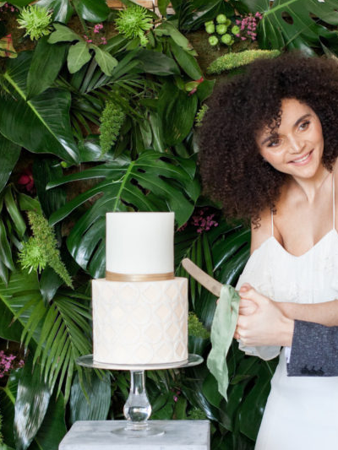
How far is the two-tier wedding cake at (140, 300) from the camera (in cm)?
148.7
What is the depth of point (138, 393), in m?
1.562
